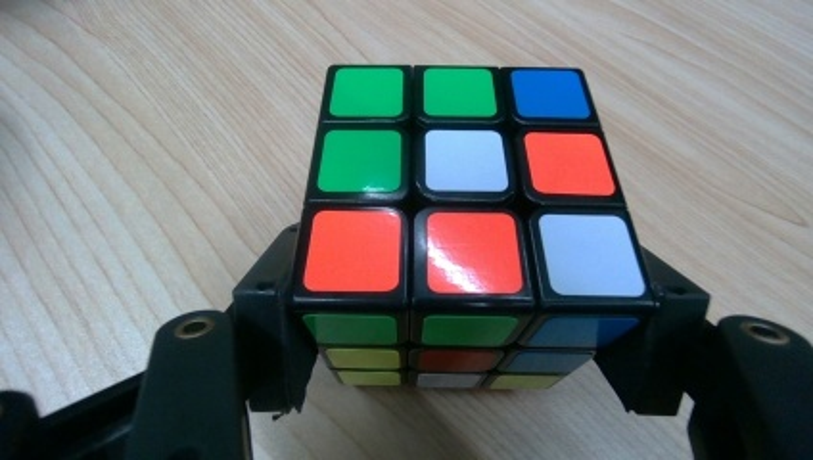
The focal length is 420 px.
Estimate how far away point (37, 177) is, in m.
0.141
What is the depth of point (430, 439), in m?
0.109
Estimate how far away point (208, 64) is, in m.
0.175
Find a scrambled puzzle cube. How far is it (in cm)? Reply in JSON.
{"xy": [470, 273], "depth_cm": 6.7}
